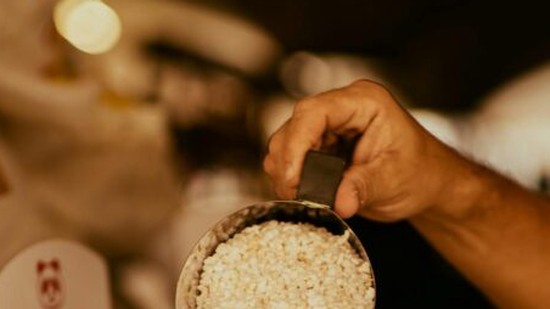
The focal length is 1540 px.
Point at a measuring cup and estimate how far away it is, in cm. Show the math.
Position in the image: (274, 211)
Opposite edges: (174, 301), (344, 167)
Span in pixels = √((344 - 174)² + (301 - 167)²) = 216 px
Real span ≈ 13.0 cm
Distance = focal length · real span / span in pixels = 1540 · 13.0 / 216 = 92.7 cm
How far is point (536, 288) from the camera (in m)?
1.171
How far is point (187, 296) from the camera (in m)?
0.927
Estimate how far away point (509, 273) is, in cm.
116.0
